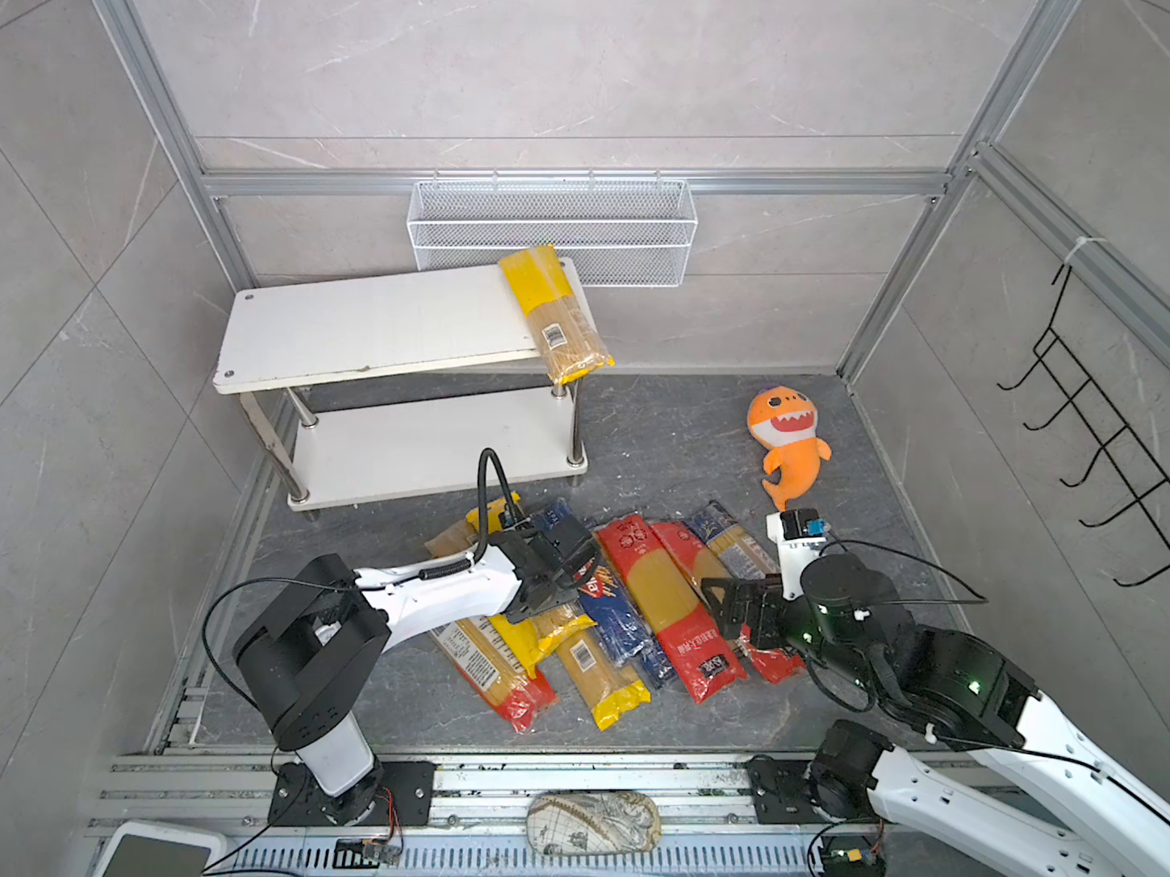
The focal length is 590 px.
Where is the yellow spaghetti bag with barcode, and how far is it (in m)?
(569, 347), 0.730 m
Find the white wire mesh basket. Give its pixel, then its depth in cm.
(643, 244), 89.9 cm
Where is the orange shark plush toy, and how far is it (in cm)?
(783, 419), 104.6 cm
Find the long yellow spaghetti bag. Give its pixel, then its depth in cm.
(610, 689), 80.8 cm
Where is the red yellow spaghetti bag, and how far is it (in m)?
(700, 652), 0.807 m
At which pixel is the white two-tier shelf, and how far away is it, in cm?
(394, 390), 121.0 cm
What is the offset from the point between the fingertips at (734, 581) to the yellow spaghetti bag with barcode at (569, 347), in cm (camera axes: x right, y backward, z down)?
-20.0, -1.6, -28.6
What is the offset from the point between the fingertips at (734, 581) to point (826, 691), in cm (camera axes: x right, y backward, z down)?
5.9, 10.8, 8.4
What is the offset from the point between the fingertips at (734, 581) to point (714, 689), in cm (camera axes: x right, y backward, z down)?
-0.3, -7.2, 16.4
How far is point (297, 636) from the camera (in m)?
0.484
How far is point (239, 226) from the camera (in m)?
1.010
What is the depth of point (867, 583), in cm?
49.6
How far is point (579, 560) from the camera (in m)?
0.710
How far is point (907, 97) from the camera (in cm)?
86.1
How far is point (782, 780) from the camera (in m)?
0.754
